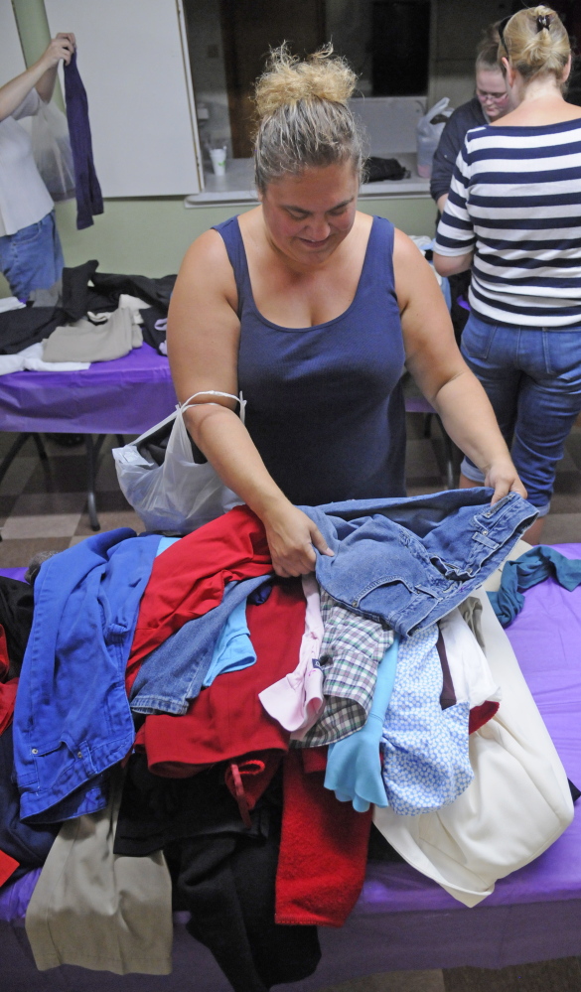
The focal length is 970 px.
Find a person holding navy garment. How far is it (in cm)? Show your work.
Position in the image: (315, 328)
Edge pixels: (283, 46), (311, 570)
Size in the image = √((311 − 283)² + (570 − 46)²) = 525 px
Physical size ≈ 81.2 cm
Distance from the camera = focal length × physical size ÷ size in the image = 970 × 81.2 ÷ 525 = 150.0 cm
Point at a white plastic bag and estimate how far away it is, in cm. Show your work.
Position in the image: (174, 479)
Edge pixels: (175, 532), (178, 407)
Size in the image = √((178 − 175)² + (532 − 407)²) = 125 px
Physical size ≈ 22.0 cm
Distance from the camera = focal length × physical size ÷ size in the image = 970 × 22.0 ÷ 125 = 170.7 cm
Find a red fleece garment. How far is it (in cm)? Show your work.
Position in the image: (233, 695)
Edge pixels: (172, 777), (305, 602)
Size in the image = √((305 − 172)² + (777 − 602)²) = 220 px
Physical size ≈ 29.8 cm
Distance from the camera = focal length × physical size ÷ size in the image = 970 × 29.8 ÷ 220 = 131.4 cm
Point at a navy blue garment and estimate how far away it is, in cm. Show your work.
Position in the image: (327, 384)
Edge pixels: (235, 217), (339, 497)
Size in the image = √((339 − 235)² + (497 − 217)²) = 299 px
Physical size ≈ 47.3 cm
Distance from the camera = focal length × physical size ÷ size in the image = 970 × 47.3 ÷ 299 = 153.4 cm
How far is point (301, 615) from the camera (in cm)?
142.3
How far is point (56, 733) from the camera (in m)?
1.350
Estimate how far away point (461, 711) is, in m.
1.286
